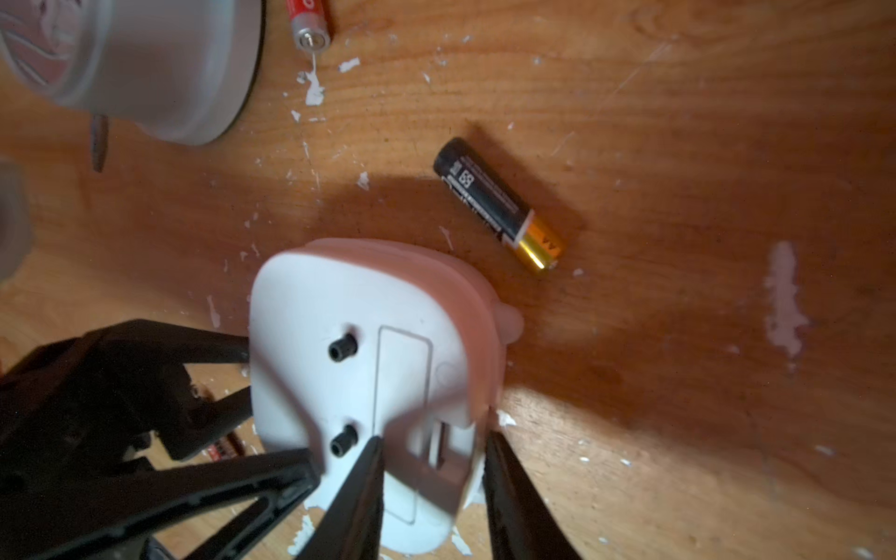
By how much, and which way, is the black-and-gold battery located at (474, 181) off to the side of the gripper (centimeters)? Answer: Should be 1.0 cm right.
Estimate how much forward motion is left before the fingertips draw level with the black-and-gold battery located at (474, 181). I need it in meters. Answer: Close to 0.038 m.
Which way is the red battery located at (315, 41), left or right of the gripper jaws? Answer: Left, judging by the image.
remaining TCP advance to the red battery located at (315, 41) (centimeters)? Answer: That'd be 8.7 cm.
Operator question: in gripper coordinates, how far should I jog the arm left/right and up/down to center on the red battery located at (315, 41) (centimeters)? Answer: Shift 5.0 cm left and 10.9 cm up.
